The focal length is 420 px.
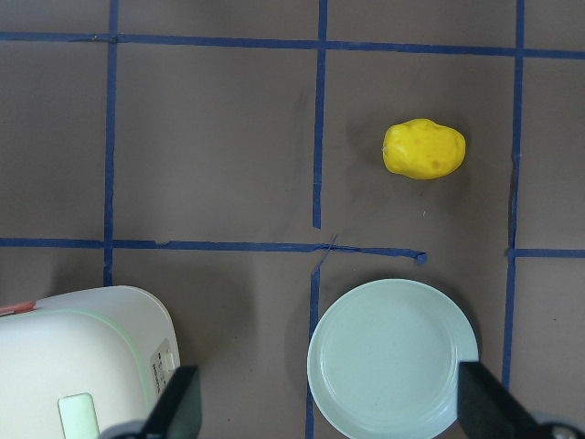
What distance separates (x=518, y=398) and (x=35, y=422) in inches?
20.08

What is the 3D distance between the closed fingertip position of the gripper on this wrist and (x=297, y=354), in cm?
35.9

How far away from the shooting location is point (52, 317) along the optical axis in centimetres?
32.9

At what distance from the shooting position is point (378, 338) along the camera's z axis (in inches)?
19.45

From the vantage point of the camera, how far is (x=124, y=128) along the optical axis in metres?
0.488

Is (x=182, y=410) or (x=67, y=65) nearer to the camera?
(x=182, y=410)

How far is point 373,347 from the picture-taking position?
49.5cm

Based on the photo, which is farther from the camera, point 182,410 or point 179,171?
point 179,171

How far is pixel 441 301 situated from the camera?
0.484 metres

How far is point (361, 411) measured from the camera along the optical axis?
0.495 metres

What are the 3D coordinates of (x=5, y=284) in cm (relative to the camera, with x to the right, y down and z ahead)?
(-34.3, 8.0, 49.3)

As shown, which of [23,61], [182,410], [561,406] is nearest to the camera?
[182,410]

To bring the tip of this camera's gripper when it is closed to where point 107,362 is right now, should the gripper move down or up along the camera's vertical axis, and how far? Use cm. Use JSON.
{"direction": "down", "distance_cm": 5.1}

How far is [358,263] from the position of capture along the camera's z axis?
0.501m

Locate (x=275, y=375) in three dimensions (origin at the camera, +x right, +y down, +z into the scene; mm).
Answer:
(-27, 189, 503)

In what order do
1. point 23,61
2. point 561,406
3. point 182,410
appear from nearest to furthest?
point 182,410 → point 23,61 → point 561,406

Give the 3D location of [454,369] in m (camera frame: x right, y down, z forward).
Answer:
(0.184, 0.179, 0.495)

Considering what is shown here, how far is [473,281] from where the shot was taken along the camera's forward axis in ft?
1.657

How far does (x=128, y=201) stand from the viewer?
49.2cm

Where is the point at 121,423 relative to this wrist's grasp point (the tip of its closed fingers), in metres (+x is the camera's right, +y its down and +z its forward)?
(-0.145, 0.098, 0.160)

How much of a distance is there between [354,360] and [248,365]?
125 mm

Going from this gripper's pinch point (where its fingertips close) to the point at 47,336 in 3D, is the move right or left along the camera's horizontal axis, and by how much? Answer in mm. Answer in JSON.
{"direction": "left", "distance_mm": 200}

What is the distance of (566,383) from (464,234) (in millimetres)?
224

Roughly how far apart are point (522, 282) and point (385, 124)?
0.251 m

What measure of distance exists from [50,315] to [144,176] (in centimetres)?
20.3

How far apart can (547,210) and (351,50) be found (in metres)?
0.302

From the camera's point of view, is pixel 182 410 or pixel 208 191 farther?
pixel 208 191
